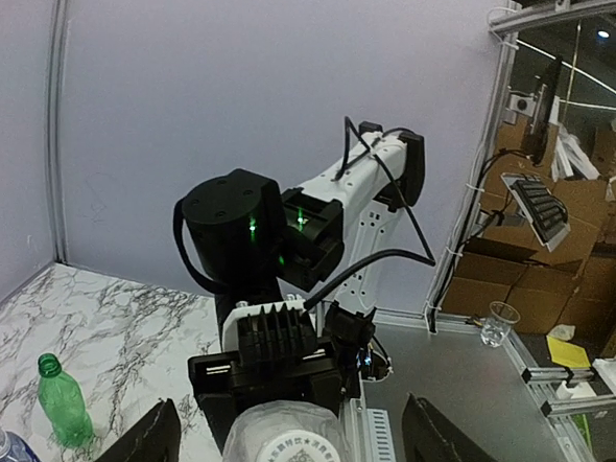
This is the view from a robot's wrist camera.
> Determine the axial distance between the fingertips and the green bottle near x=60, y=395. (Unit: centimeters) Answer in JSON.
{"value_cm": 17.2}
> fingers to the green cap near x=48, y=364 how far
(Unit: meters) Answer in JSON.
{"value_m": 0.397}
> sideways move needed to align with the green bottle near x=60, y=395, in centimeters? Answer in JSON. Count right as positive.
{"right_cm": -28.9}
